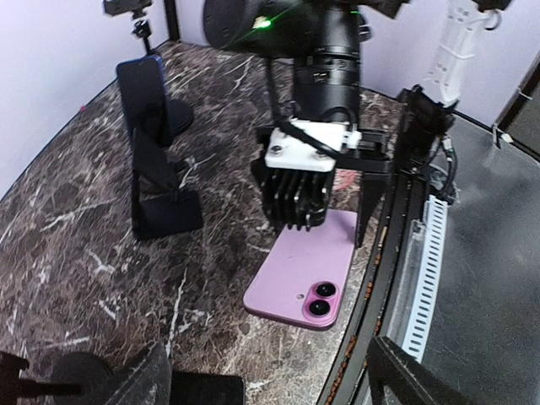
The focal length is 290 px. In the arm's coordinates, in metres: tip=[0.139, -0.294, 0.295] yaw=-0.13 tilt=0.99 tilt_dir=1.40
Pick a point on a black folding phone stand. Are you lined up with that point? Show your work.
Black folding phone stand: at (173, 213)
Spot straight below the gripper: (257, 365)
Offset right in the image ~ -0.133 m
Offset up in the image ~ 0.224 m
Image right, in the arm's axes = (cos(yaw), sin(yaw)) = (cos(-0.13), sin(-0.13)) = (0.992, -0.130)
Image up, in the arm's axes = (-sin(yaw), cos(yaw)) = (0.130, 0.992)
Move = offset right * image right + offset up * image up = -0.133 * (0.992, -0.130) + 0.224 * (0.130, 0.992) = (-0.103, 0.239) m
Goal = tip + move = (0.139, -0.294) + (-0.103, 0.239) = (0.036, -0.055) m
Distance to move = sqrt((-0.103)**2 + 0.239**2) = 0.260 m
Lined up (within 0.02 m)? 0.260 >= 0.02, so no
